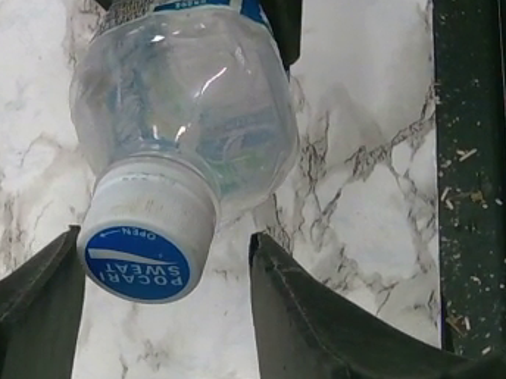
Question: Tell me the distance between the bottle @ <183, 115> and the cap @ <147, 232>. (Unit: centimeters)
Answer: approximately 3.5 cm

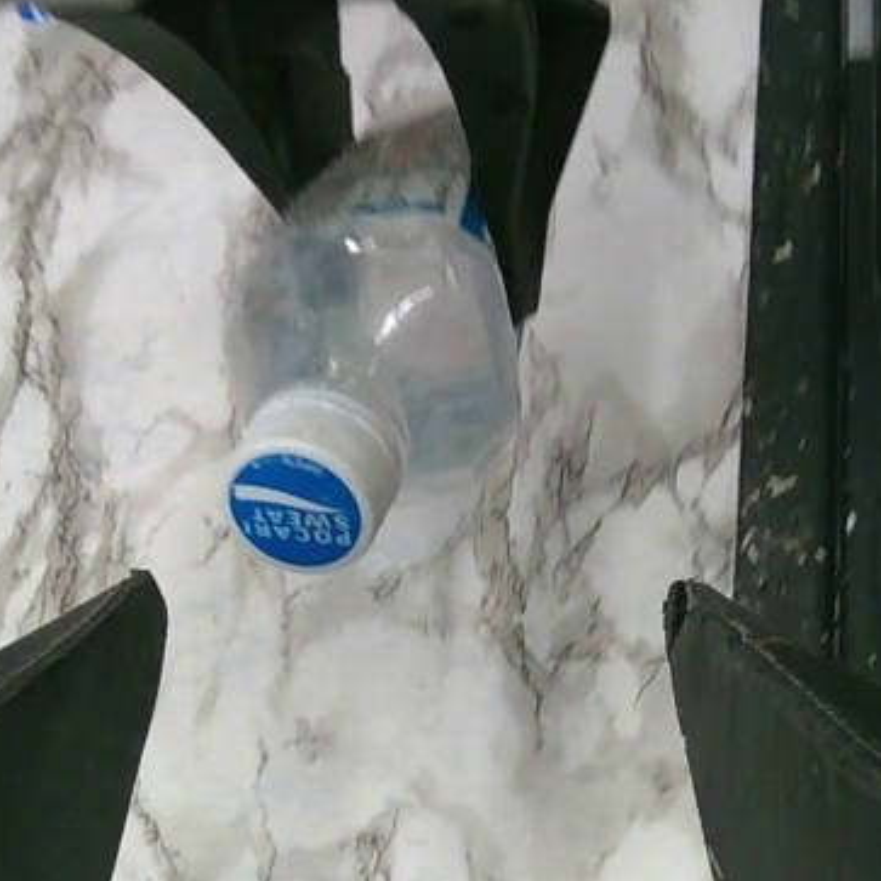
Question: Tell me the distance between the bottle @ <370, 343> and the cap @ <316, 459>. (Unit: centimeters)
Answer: approximately 3.3 cm

